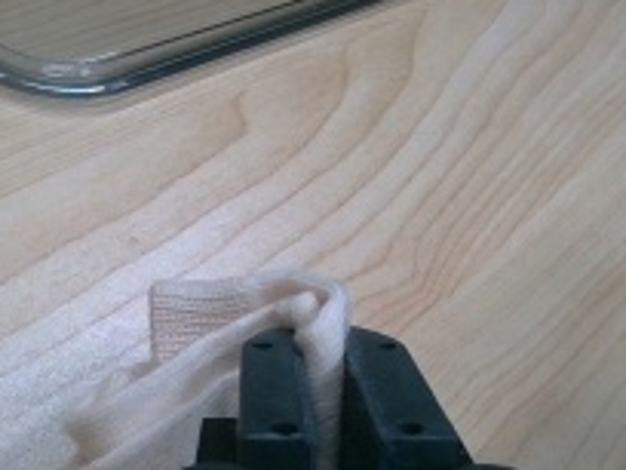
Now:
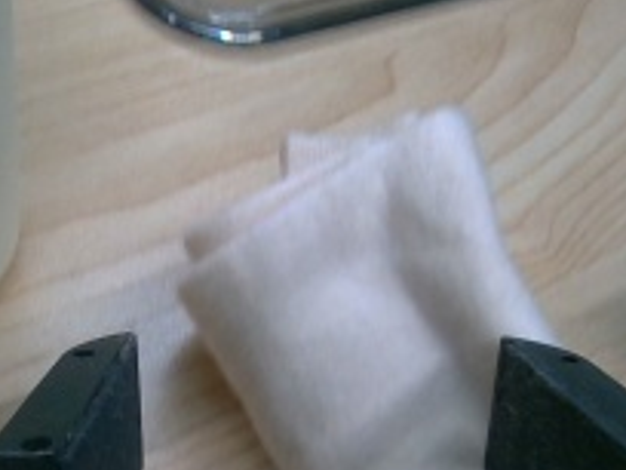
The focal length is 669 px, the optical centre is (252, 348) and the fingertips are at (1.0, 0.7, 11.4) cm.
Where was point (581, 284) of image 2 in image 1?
[450, 310]
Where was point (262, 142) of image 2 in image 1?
[116, 202]
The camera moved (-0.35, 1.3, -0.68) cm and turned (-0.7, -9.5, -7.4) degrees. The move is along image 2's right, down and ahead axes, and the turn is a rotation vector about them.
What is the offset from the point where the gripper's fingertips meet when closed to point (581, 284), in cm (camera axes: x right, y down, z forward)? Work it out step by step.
Match in image 1: (450, 310)
Lens distortion: small
Without the rotation = (450, 310) rotated by (0.7, 9.5, 7.4) degrees = (582, 334)
Shift in y = 334 - 284 = 50 px
Pixels from centre = 334 - 348 = -14 px
Depth = (focal length * move down - pixels from centre * move ahead) / shift = (669 * 1.3 - (-14) * (-0.68)) / 50 = (869.7 - 9.52) / 50 = 860.18 / 50 = 17.2 cm
Right of the camera = (x - centre x) * depth / focal length = (581 - 252) * 17.2 / 669 = 8.5 cm
Down from the camera = (y - centre y) * depth / focal length = (284 - 348) * 17.2 / 669 = -1.6 cm
Offset = (right, down, depth) - fingertips = (8.5, -1.6, 17.2) - (1.0, 0.7, 11.4) = (7.5, -2.3, 5.8) cm
Between the fingers? no
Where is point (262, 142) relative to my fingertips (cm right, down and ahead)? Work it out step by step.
Match in image 1: (116, 202)
Lens distortion: small
Without the rotation = (116, 202) rotated by (0.7, 9.5, 7.4) degrees = (248, 187)
Shift in y = 187 - 142 = 45 px
Pixels from centre = 187 - 348 = -161 px
Depth = (focal length * move down - pixels from centre * move ahead) / shift = (669 * 1.3 - (-161) * (-0.68)) / 45 = (869.7 - 109.48) / 45 = 760.22 / 45 = 16.9 cm
Right of the camera = (x - centre x) * depth / focal length = (262 - 252) * 16.9 / 669 = 0.3 cm
Down from the camera = (y - centre y) * depth / focal length = (142 - 348) * 16.9 / 669 = -5.2 cm
Offset = (right, down, depth) - fingertips = (0.3, -5.2, 16.9) - (1.0, 0.7, 11.4) = (-0.7, -5.9, 5.5) cm
Between the fingers? no
